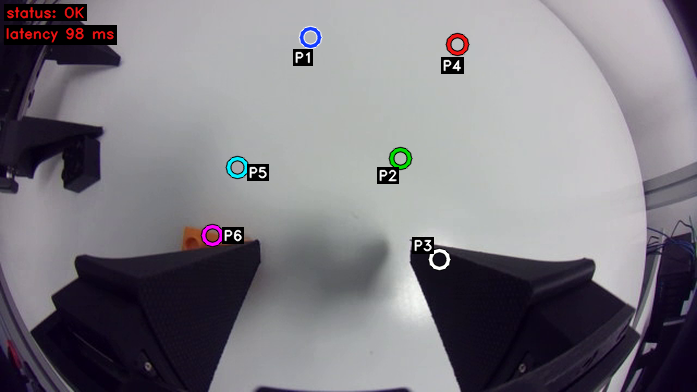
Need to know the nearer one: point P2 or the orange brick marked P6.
the orange brick marked P6

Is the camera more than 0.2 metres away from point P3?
no

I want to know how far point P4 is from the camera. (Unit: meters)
roughly 0.174 metres

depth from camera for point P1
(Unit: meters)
roughly 0.154 metres

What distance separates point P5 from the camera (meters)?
roughly 0.129 metres

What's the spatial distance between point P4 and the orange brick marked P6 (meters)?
roughly 0.230 metres

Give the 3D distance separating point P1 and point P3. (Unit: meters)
roughly 0.160 metres

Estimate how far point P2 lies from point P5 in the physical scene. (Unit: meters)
roughly 0.093 metres

